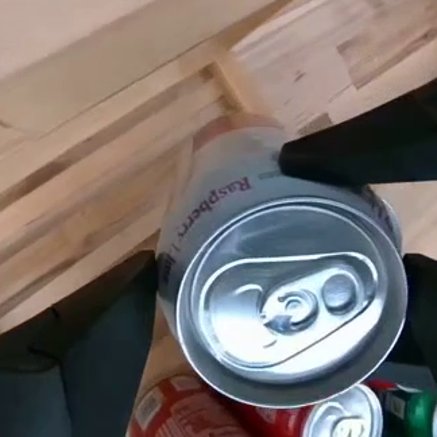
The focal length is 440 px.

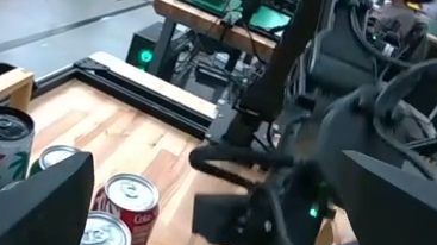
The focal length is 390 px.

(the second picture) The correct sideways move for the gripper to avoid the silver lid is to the right.
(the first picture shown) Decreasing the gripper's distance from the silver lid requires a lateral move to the right.
